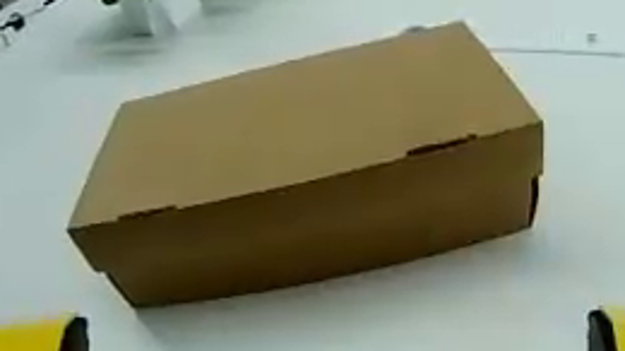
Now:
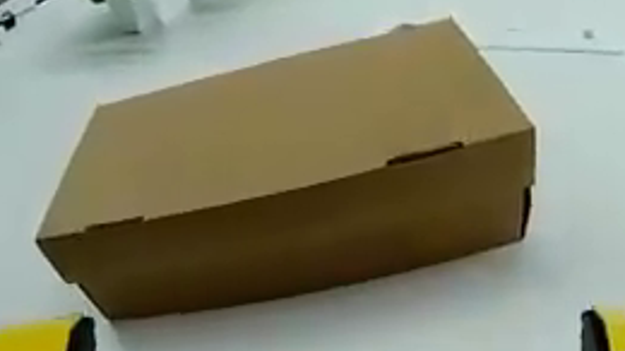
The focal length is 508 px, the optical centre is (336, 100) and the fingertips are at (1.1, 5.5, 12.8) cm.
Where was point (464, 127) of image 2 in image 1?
[477, 121]
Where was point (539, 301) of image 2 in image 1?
[550, 288]
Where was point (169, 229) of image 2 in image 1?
[197, 218]
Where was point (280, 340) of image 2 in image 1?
[301, 325]
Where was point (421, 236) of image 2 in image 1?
[436, 224]
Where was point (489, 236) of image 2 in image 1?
[499, 224]
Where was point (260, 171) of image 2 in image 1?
[284, 163]
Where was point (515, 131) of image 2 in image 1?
[524, 124]
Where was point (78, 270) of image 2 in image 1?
[106, 259]
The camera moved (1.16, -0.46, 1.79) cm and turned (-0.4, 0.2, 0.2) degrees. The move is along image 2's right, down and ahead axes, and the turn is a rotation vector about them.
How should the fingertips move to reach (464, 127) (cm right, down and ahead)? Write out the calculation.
In image 1: (477, 121)
Lens distortion: too large to triangulate
Estimated depth: about 26.7 cm
Right of the camera: about 6.9 cm
Down from the camera: about 1.5 cm
Offset = (right, down, depth) - fingertips = (6.9, 1.5, 26.7) - (1.1, 5.5, 12.8) = (5.8, -4.0, 13.9) cm
Between the fingers? no
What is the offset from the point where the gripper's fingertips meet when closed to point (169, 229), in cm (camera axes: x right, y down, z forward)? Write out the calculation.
In image 1: (197, 218)
Lens distortion: too large to triangulate
Estimated depth: about 26.3 cm
Right of the camera: about -9.2 cm
Down from the camera: about 7.1 cm
Offset = (right, down, depth) - fingertips = (-9.2, 7.1, 26.3) - (1.1, 5.5, 12.8) = (-10.3, 1.6, 13.5) cm
Between the fingers? no
